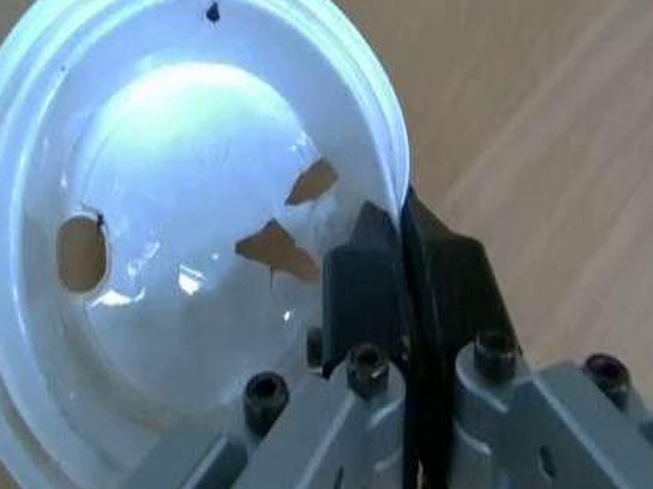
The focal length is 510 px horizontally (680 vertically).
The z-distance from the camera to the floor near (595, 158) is 0.170 m.
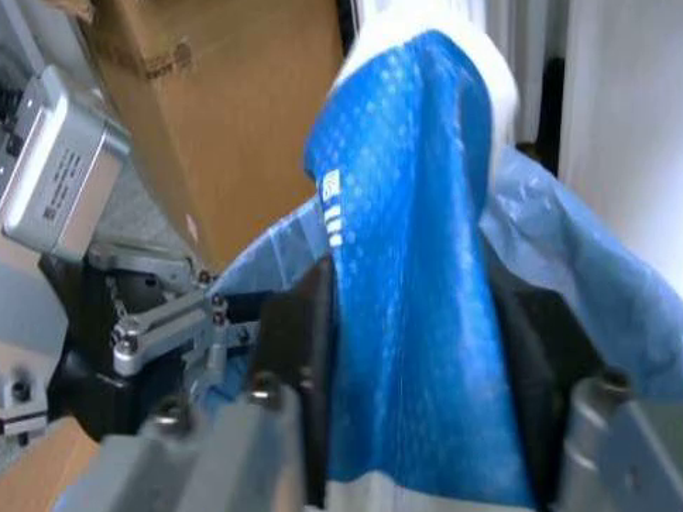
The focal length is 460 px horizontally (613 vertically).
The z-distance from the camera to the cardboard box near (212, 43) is 0.684 m.
